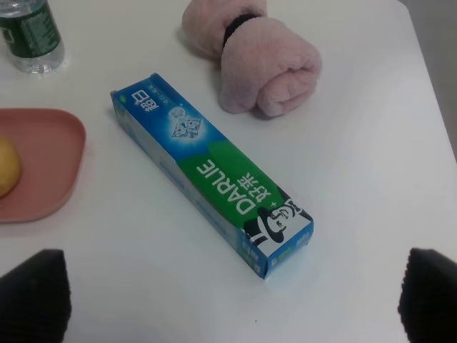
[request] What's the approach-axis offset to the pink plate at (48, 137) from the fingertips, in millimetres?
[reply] 346 mm.
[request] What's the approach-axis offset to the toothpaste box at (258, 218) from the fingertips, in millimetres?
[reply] 227 mm.
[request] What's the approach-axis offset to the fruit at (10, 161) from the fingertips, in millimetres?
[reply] 286 mm.
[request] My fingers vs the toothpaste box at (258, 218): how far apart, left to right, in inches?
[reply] 1.1 in to the right.
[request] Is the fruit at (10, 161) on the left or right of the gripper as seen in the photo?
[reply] Left.
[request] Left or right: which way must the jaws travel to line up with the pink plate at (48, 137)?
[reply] Left.
